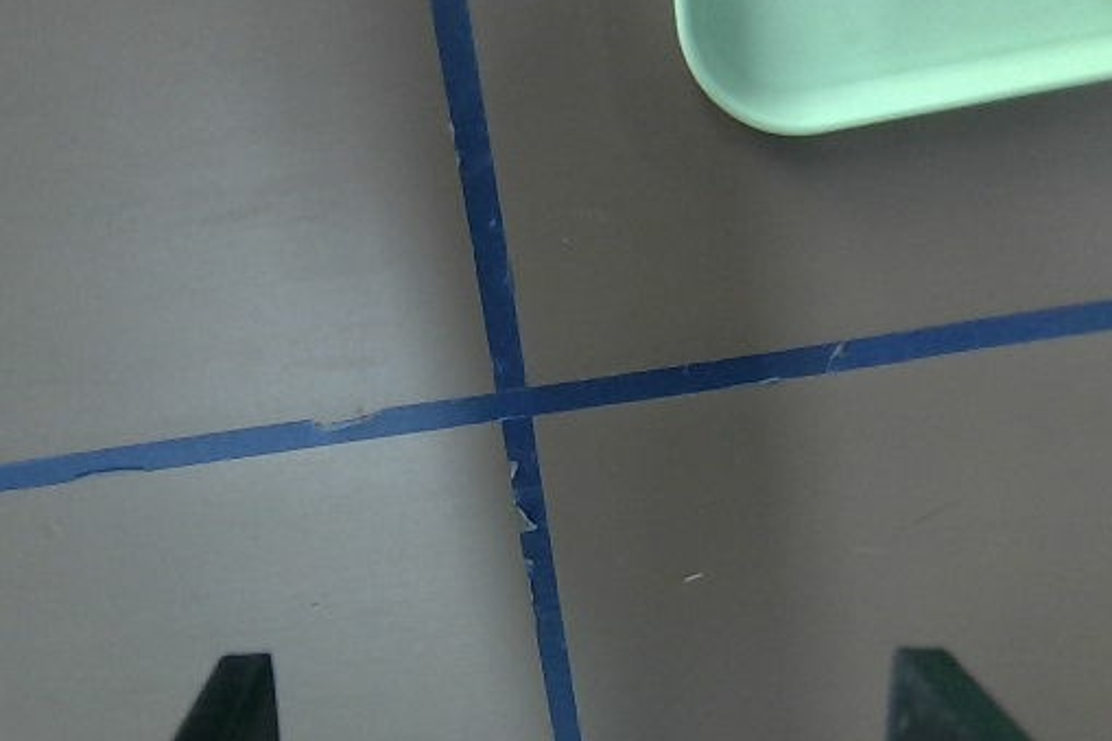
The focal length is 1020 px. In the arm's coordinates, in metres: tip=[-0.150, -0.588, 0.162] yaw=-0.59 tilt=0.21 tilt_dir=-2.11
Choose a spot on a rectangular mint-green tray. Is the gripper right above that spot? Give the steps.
Rectangular mint-green tray: pixel (826, 14)
Spot straight below the gripper: (548, 331)
Gap right in the image ≈ 0.074 m
Gap up in the image ≈ 0.087 m
Image right, in the arm's axes = (cos(yaw), sin(yaw)) = (cos(-0.59), sin(-0.59)) = (0.831, -0.556)
Image up, in the arm's axes = (-sin(yaw), cos(yaw)) = (0.556, 0.831)
Move = gap right · image right + gap up · image up = 0.074 · (0.831, -0.556) + 0.087 · (0.556, 0.831) = (0.110, 0.031) m
Goal = tip + move = (-0.150, -0.588) + (0.110, 0.031) = (-0.040, -0.557) m
Length of the move = √(0.110² + 0.031²) = 0.114 m
Lined up (within 0.02 m)? 0.114 ≥ 0.02, so no
